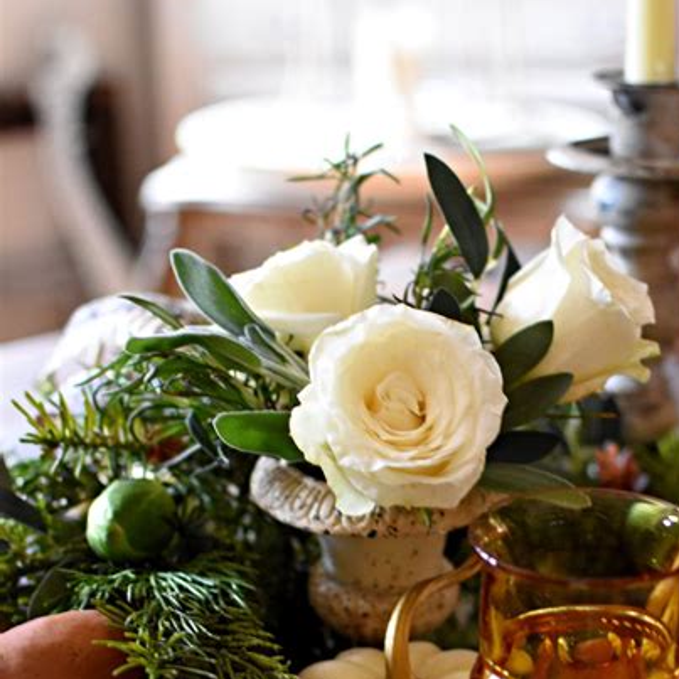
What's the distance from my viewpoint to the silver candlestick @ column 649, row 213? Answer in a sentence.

By my estimate, the silver candlestick @ column 649, row 213 is 39 in from the camera.

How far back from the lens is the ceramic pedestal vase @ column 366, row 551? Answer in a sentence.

The camera sees the ceramic pedestal vase @ column 366, row 551 at a depth of 33 in.

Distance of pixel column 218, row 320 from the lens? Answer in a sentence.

The camera sees pixel column 218, row 320 at a depth of 31 in.

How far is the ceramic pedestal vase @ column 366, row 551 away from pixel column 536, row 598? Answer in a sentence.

Between the ceramic pedestal vase @ column 366, row 551 and pixel column 536, row 598, the distance is 4 in.

